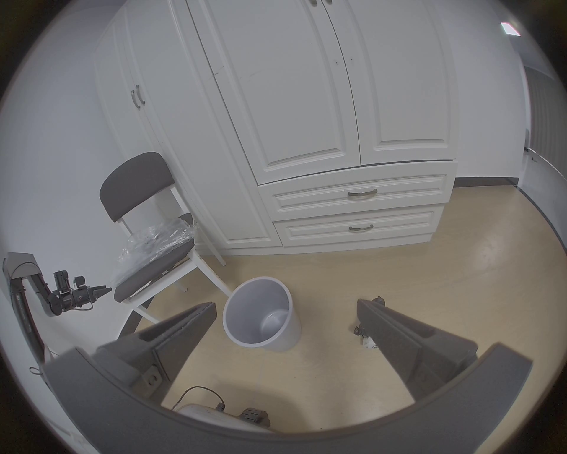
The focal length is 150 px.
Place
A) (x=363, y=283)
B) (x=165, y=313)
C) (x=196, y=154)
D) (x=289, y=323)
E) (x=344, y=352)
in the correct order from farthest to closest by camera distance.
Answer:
(x=165, y=313), (x=363, y=283), (x=196, y=154), (x=344, y=352), (x=289, y=323)

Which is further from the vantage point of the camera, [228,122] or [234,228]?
[234,228]

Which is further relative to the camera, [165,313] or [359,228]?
[165,313]

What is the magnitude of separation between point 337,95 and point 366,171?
0.848 feet

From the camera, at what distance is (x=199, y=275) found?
3.115 ft

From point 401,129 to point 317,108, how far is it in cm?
27.9

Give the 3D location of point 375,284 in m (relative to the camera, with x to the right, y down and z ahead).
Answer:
(0.400, 0.249, 0.580)

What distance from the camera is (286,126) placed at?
44.2 centimetres

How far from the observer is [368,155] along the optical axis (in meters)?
0.446

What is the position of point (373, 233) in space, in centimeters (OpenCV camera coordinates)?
(41.8, 2.8, 64.8)

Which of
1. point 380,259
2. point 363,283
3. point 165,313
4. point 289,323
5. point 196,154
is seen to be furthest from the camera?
point 165,313

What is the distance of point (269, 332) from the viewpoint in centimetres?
56.2

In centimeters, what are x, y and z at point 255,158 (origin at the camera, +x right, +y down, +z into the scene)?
(-10.3, -25.5, 53.3)

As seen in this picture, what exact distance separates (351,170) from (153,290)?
805mm

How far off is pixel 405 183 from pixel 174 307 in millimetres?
1355

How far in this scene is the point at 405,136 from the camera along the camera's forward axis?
37.1 cm

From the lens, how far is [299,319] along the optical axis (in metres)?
0.553

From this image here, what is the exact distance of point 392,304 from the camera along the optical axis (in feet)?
1.604

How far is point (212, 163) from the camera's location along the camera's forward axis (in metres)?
0.575

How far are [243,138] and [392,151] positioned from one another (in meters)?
0.514

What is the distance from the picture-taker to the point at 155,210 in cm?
85.5

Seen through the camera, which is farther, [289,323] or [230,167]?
[230,167]

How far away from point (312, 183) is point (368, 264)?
0.472 metres
